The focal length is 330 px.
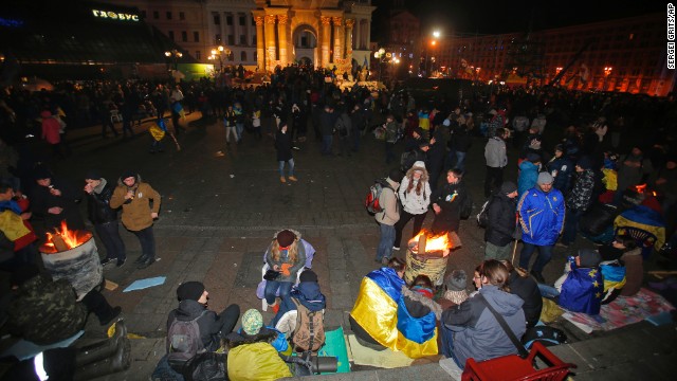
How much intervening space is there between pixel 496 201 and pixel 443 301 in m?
1.84

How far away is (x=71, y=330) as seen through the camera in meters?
4.20

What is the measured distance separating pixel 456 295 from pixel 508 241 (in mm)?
1490

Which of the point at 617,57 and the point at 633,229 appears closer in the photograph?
the point at 633,229

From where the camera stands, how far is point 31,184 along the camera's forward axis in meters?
6.28

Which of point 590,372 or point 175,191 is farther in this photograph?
point 175,191

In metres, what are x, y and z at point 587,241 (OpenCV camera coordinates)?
(5.54, 1.14, 7.38)

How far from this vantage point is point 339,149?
14398 mm

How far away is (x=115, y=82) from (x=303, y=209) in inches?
1177

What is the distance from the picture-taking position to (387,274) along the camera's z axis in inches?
163

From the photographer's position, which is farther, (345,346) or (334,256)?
(334,256)

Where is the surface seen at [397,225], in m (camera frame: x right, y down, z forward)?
(1.13, 0.68, 6.38)

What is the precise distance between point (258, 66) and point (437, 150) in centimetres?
4783

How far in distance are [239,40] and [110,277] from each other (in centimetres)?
6633

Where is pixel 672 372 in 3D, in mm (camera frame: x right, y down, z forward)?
(3809, 2070, 3787)

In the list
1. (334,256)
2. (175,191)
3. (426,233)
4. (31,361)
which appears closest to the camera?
(31,361)

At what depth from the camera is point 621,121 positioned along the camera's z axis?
47.5 feet

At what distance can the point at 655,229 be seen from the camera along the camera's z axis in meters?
5.78

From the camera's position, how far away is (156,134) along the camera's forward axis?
12.4 m

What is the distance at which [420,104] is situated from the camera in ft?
83.8

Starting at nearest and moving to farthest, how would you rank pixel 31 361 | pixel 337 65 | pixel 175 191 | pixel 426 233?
1. pixel 31 361
2. pixel 426 233
3. pixel 175 191
4. pixel 337 65

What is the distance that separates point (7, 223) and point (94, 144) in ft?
37.9

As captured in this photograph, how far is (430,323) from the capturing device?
4023mm
